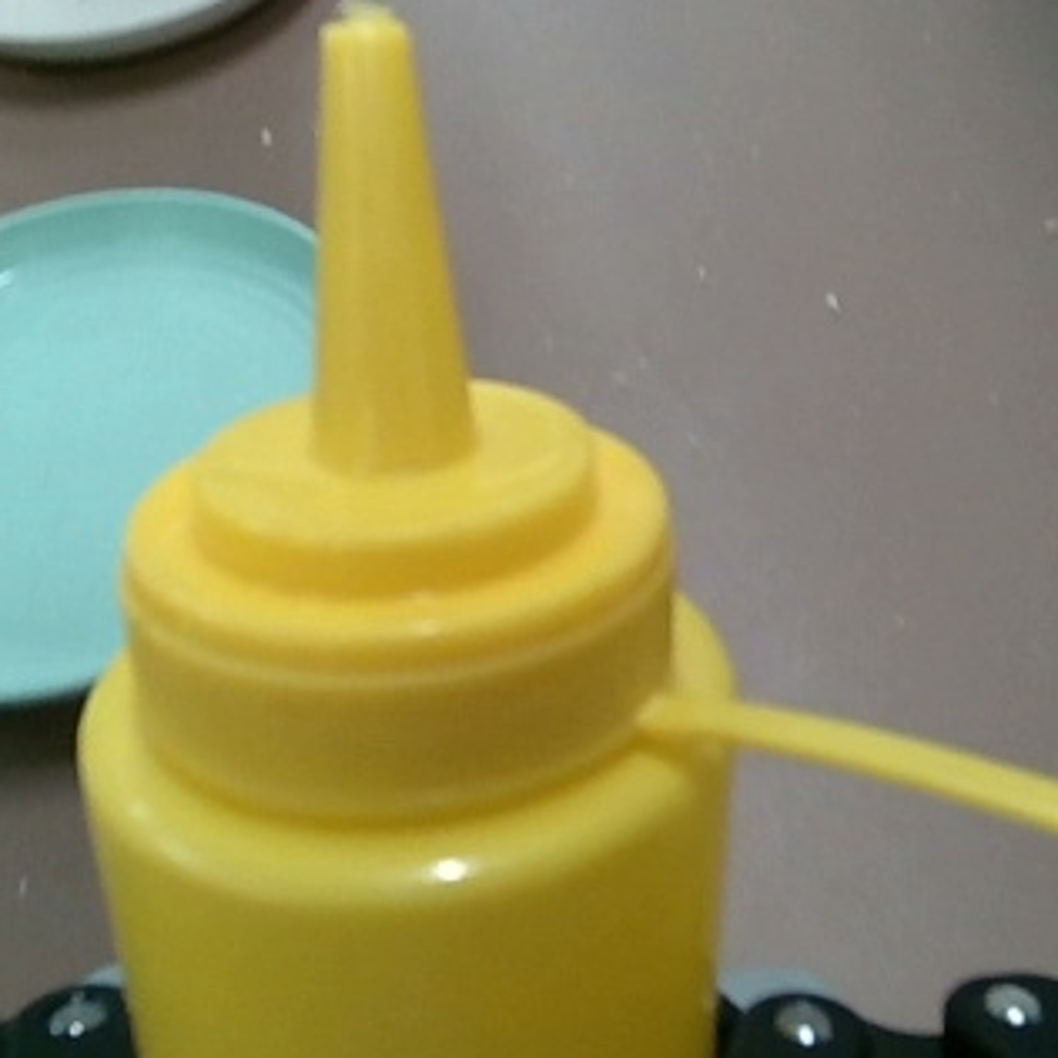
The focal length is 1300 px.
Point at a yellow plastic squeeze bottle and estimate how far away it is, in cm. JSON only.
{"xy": [410, 875], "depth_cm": 8.2}
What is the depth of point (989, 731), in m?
0.34
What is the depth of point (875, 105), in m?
0.50
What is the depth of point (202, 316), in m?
0.44
